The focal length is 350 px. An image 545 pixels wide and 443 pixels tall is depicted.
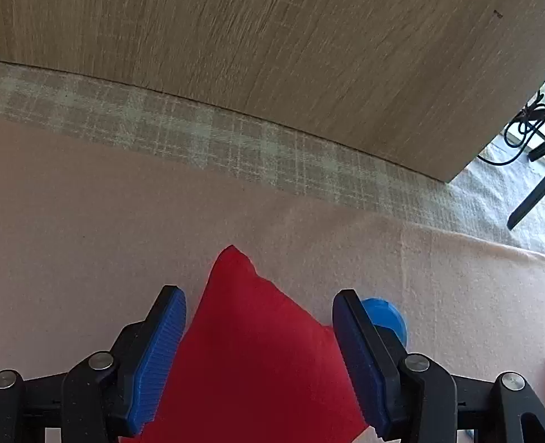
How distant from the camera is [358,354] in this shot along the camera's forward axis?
0.090 meters

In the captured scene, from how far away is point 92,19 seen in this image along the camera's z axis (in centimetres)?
15.4

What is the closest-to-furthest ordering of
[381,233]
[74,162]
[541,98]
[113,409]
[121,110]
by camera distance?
[113,409], [74,162], [121,110], [381,233], [541,98]

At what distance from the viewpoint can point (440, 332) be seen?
215 mm

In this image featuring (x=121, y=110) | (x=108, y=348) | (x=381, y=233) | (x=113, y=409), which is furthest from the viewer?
(x=381, y=233)

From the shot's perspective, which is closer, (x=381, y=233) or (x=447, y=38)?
(x=447, y=38)

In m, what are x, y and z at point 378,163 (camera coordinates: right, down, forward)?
(0.081, -0.043, 0.252)

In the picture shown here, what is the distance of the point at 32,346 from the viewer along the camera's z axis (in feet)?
0.409

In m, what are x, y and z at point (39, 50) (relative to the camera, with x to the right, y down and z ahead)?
(-0.151, -0.109, 0.164)

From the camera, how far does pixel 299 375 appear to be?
119mm

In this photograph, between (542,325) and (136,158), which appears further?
(542,325)

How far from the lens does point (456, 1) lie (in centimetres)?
14.5

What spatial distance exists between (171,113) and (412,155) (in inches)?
7.10

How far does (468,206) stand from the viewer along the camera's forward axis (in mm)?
282

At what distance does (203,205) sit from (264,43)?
98 mm

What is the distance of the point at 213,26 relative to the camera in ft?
0.547

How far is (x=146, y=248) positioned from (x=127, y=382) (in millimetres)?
103

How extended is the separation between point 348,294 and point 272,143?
137 mm

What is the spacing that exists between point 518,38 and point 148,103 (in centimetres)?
24.6

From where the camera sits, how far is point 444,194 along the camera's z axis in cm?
27.3

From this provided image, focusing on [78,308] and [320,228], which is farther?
[320,228]

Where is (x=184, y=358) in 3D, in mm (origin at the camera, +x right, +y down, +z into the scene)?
(-33, 52, 120)

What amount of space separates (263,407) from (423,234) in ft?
0.596
